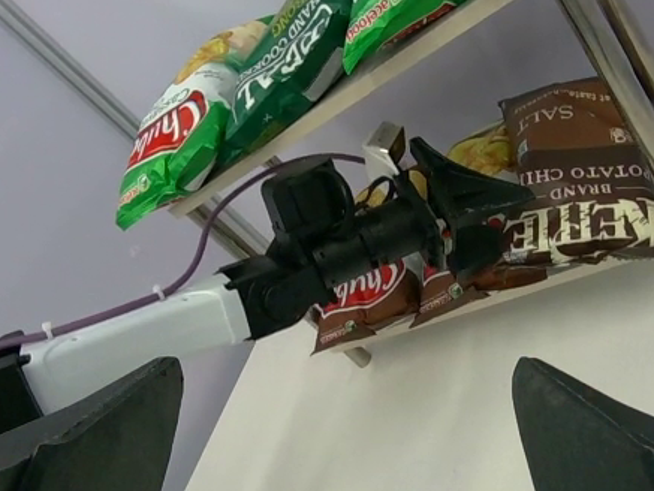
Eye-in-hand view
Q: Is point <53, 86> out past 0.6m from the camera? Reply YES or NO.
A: YES
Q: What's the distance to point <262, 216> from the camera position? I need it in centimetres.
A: approx. 118.3cm
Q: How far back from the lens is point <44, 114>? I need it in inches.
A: approx. 39.8in
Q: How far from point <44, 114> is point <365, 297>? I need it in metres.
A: approx. 0.656m
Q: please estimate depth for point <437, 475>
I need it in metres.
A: approx. 0.607m
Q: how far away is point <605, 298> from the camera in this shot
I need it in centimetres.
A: approx. 61.7cm
